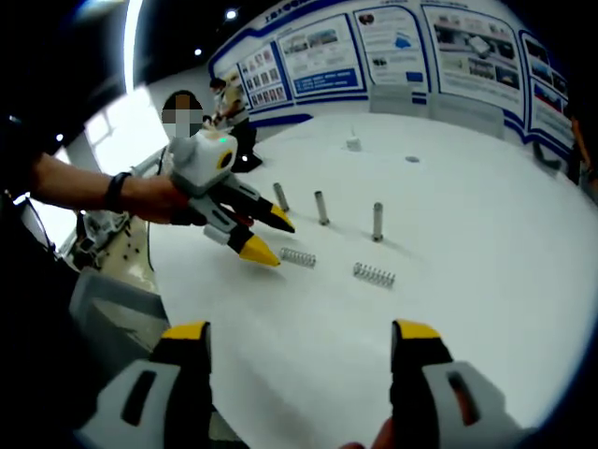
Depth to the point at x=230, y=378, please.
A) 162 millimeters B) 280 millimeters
A
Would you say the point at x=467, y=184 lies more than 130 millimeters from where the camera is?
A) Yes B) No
A
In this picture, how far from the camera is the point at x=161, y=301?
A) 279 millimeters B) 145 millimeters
A
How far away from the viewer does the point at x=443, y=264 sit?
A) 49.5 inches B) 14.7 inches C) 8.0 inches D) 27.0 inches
C
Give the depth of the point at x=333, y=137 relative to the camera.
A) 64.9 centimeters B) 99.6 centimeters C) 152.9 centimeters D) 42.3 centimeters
A
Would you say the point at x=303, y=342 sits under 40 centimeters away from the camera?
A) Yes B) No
A
